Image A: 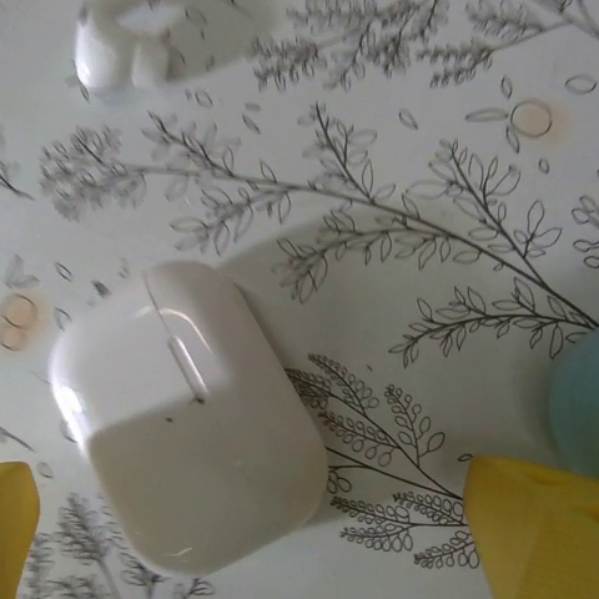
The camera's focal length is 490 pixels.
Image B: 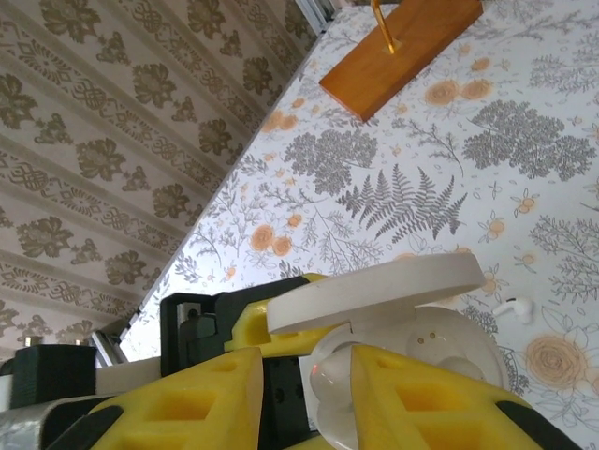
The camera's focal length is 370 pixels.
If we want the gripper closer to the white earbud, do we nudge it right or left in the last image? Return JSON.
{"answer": "right"}
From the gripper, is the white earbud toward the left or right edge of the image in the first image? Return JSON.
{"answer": "left"}
